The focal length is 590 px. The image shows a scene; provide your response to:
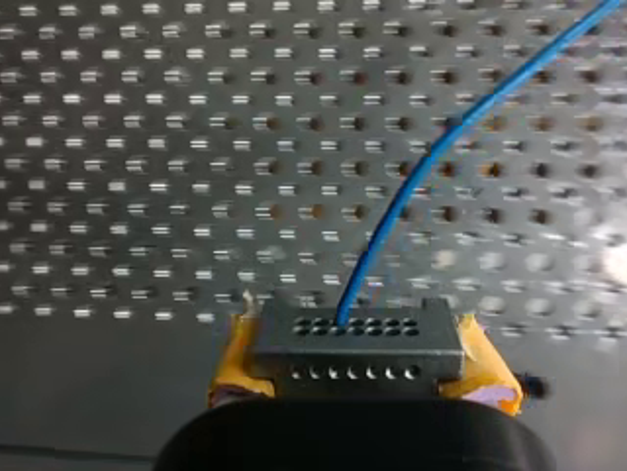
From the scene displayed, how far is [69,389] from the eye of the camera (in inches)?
11.43

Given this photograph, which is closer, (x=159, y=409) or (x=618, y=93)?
(x=618, y=93)

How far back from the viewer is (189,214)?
27.7 cm

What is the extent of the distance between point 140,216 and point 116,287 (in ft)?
0.12

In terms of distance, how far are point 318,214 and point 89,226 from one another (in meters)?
0.11

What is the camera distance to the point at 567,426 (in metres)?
0.25

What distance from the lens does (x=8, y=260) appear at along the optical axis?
0.29 m

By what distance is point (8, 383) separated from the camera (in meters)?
0.29

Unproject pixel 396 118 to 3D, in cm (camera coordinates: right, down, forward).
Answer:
(3.7, -5.2, 26.1)

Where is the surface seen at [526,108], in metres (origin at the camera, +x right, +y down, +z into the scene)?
(0.092, -0.055, 0.252)

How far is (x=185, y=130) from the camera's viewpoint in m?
0.28

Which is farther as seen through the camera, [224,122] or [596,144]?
[224,122]

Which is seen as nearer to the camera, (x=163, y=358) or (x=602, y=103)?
(x=602, y=103)

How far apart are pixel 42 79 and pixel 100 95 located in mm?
29

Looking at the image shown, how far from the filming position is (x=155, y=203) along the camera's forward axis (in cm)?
28.0

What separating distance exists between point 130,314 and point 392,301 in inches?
4.88

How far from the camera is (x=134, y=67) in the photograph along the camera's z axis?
10.98 inches

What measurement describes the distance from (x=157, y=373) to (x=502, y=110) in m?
0.20

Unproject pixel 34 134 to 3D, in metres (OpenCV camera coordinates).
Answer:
(-0.131, -0.047, 0.288)

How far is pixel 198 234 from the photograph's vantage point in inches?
10.91

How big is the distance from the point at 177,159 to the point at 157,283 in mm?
58
